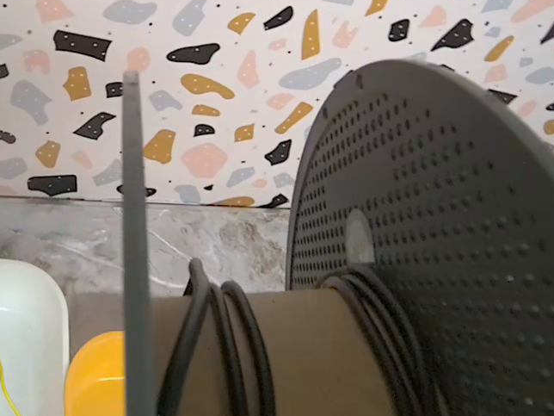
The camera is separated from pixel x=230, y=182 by 73 centimeters.
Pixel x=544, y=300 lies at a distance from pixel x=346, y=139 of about 7 centimeters.
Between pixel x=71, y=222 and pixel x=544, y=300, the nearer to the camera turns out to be pixel x=544, y=300.
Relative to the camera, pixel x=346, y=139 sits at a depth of 16 centimeters.
